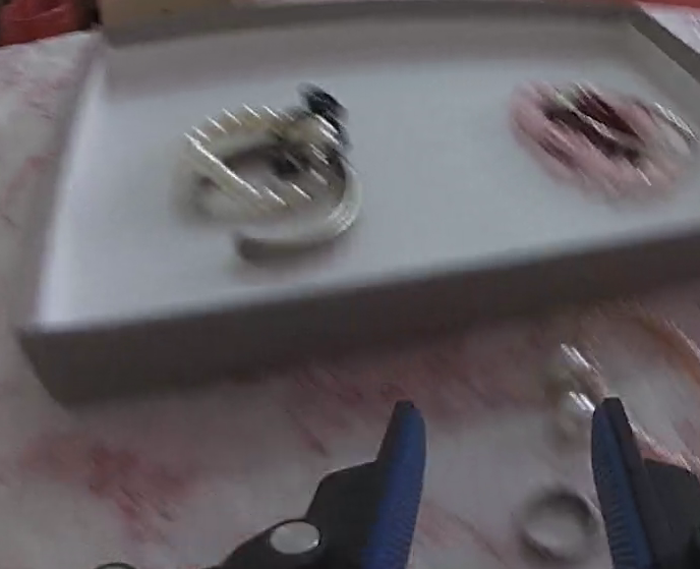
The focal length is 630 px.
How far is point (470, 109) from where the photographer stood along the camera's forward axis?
298 mm

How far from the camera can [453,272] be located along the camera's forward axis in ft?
0.581

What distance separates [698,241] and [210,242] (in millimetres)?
179

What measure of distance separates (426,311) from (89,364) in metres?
0.104

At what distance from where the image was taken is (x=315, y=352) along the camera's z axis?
0.192 metres

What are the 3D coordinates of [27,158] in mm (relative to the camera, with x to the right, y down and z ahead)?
(-162, -58, 275)

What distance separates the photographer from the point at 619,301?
21.0 cm

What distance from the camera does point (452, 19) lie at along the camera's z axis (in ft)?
1.107

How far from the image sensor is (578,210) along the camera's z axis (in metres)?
0.247

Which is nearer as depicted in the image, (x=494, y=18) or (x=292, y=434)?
(x=292, y=434)

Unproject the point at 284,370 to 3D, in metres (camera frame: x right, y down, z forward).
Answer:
(-0.021, 0.026, 0.194)

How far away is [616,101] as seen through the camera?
0.948ft

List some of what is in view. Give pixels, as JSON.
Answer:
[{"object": "small silver ring", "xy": [557, 523]}, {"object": "pale bangle", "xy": [298, 234]}]

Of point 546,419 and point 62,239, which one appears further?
point 62,239

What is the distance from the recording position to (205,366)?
184mm

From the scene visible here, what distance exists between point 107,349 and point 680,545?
0.150 metres

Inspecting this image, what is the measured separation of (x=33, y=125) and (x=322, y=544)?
29.6cm

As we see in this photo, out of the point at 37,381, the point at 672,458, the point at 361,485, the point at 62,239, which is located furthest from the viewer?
the point at 62,239
